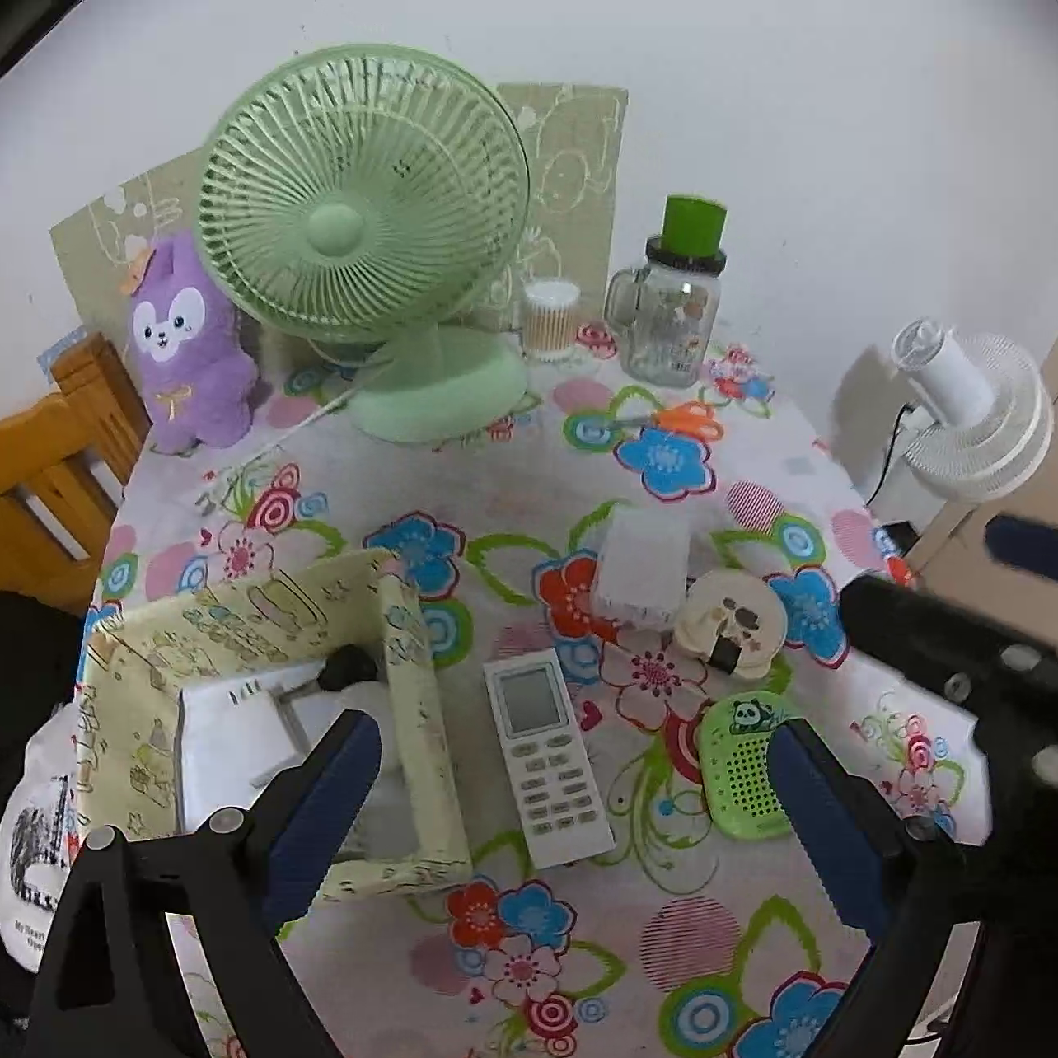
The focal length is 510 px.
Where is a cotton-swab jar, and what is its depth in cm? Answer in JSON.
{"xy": [550, 321], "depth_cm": 44.7}
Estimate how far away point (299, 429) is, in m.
0.419
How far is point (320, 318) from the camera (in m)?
0.270
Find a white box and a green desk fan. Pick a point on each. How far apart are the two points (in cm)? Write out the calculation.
White box: at (642, 568), depth: about 31.8 cm
Green desk fan: at (367, 222), depth: about 20.9 cm
Gap across the image: about 24.4 cm
Depth gap = 31.8 - 20.9 = 10.9 cm
Total distance = sqrt(gap across the image^2 + depth gap^2) = sqrt(24.4^2 + 10.9^2) = 26.7 cm
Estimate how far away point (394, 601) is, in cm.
22.1
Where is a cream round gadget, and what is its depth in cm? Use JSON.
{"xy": [734, 622], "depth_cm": 32.2}
